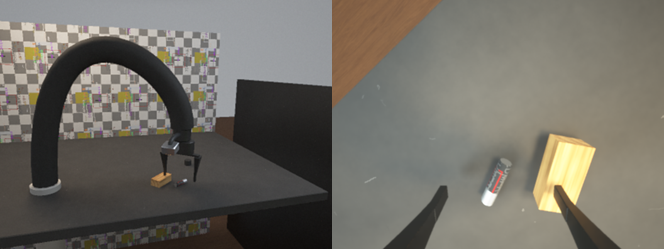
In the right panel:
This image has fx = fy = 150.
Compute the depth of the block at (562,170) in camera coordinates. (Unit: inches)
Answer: About 5.3 inches
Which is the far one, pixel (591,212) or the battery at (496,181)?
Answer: Pixel (591,212)
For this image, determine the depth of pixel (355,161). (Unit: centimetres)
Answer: About 15.5 centimetres
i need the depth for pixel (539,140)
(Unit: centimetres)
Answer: About 15.1 centimetres
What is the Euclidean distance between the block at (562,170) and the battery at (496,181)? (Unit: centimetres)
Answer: About 6.4 centimetres
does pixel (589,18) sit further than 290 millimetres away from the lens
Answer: No
